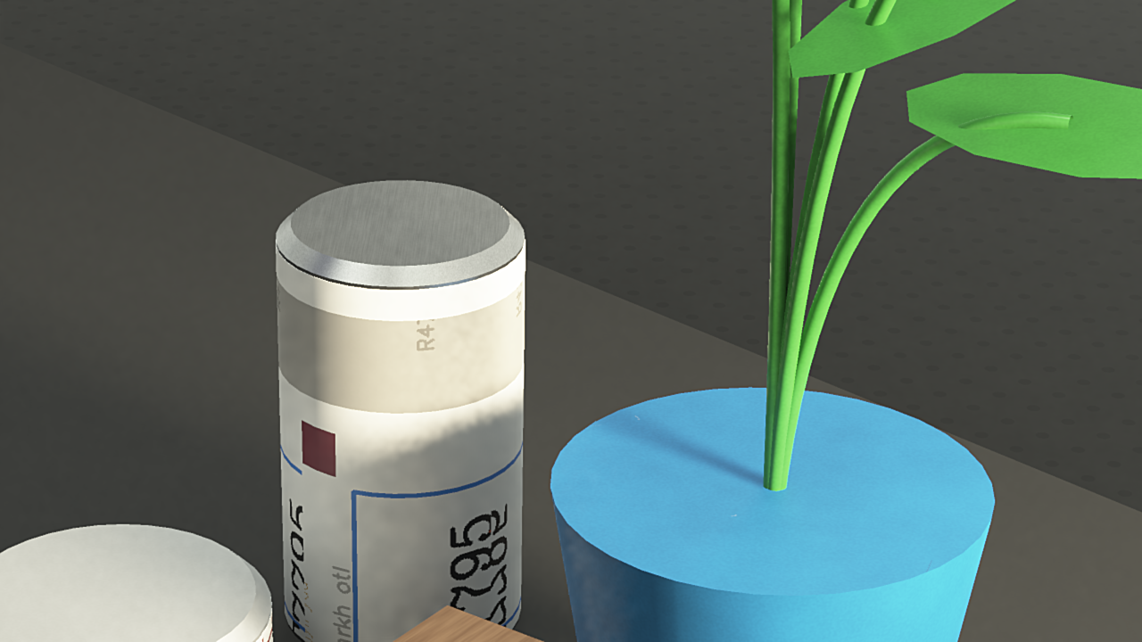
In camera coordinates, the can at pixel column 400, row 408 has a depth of 2.7 ft.
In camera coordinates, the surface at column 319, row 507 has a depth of 2.8 ft.
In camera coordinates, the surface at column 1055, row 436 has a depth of 9.5 ft.
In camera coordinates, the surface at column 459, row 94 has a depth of 12.0 ft.
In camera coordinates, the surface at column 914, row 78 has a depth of 12.3 ft.
